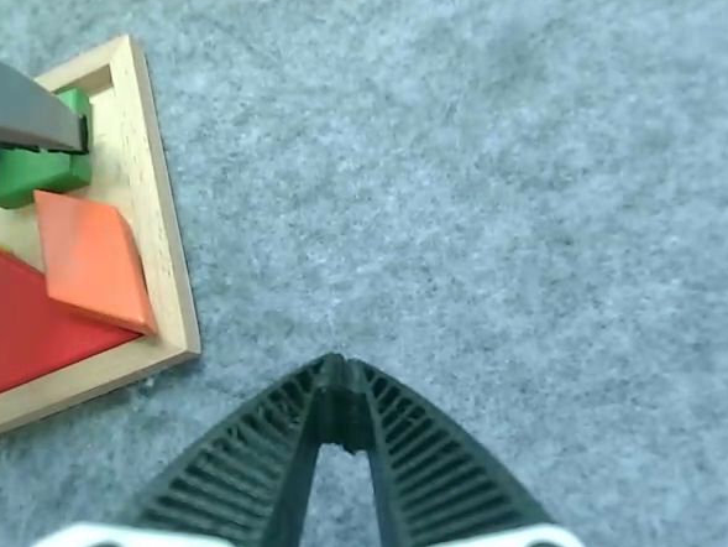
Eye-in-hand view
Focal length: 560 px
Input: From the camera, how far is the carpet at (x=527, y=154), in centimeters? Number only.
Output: 15.6
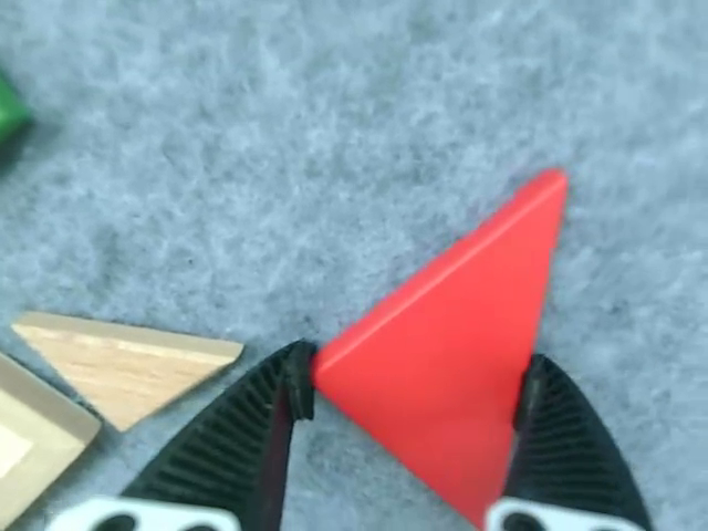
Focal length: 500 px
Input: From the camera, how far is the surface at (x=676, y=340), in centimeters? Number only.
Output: 11.3
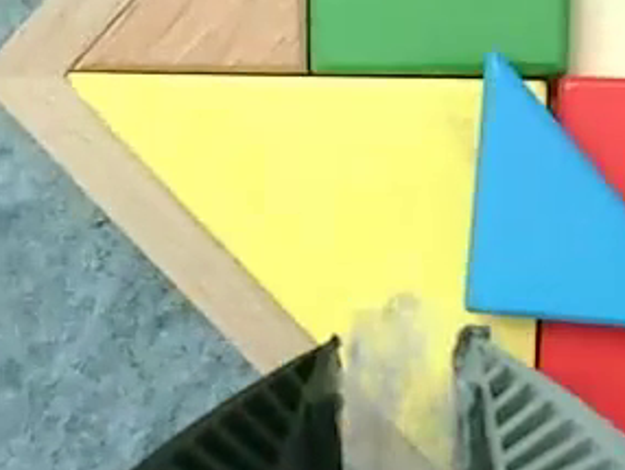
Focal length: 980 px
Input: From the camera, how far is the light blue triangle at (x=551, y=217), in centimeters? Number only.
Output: 13.0
